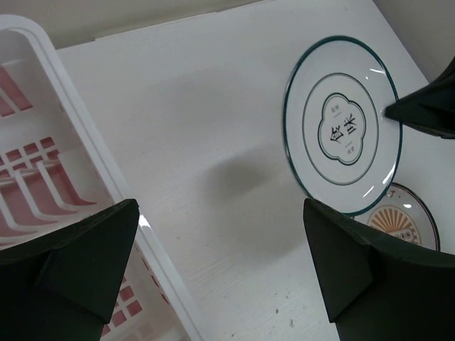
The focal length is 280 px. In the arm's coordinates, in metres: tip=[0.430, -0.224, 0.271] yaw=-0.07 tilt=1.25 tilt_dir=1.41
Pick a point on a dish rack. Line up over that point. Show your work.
Dish rack: at (60, 175)
Spot straight below the gripper: (177, 246)
Gap right in the image ≈ -0.142 m
Gap up in the image ≈ 0.072 m
Image right, in the arm's axes = (cos(yaw), sin(yaw)) = (cos(-0.07), sin(-0.07)) = (0.998, -0.070)
Image up, in the arm's axes = (-sin(yaw), cos(yaw)) = (0.070, 0.998)
Move = gap right × image right + gap up × image up = -0.142 × (0.998, -0.070) + 0.072 × (0.070, 0.998) = (-0.137, 0.082) m
Goal = tip + move = (0.430, -0.224) + (-0.137, 0.082) = (0.293, -0.142) m
Length of the move = √((-0.137)² + 0.082²) = 0.160 m
Already lined up (within 0.02 m)? 0.160 ≥ 0.02, so no
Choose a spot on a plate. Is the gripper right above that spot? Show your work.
Plate: at (343, 147)
Spot straight below the gripper: (177, 246)
Gap right in the image ≈ 0.151 m
Gap up in the image ≈ 0.088 m
Image right, in the arm's axes = (cos(yaw), sin(yaw)) = (cos(-0.07), sin(-0.07)) = (0.998, -0.070)
Image up, in the arm's axes = (-sin(yaw), cos(yaw)) = (0.070, 0.998)
Move = gap right × image right + gap up × image up = 0.151 × (0.998, -0.070) + 0.088 × (0.070, 0.998) = (0.157, 0.077) m
Goal = tip + move = (0.430, -0.224) + (0.157, 0.077) = (0.587, -0.147) m
Length of the move = √(0.157² + 0.077²) = 0.175 m
Lined up (within 0.02 m)? 0.175 ≥ 0.02, so no
